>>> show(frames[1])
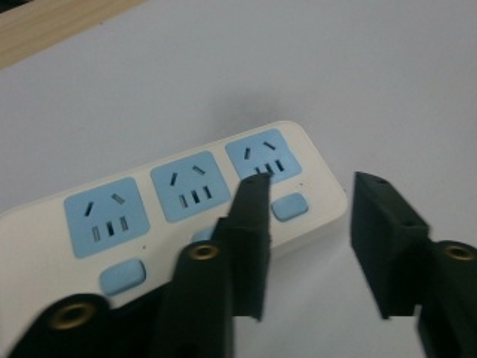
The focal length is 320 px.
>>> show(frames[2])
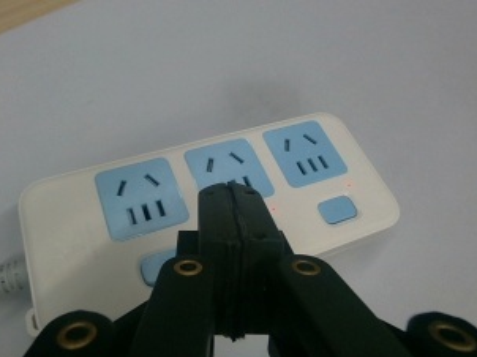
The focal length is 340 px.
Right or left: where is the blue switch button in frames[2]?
Right
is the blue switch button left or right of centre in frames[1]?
Left
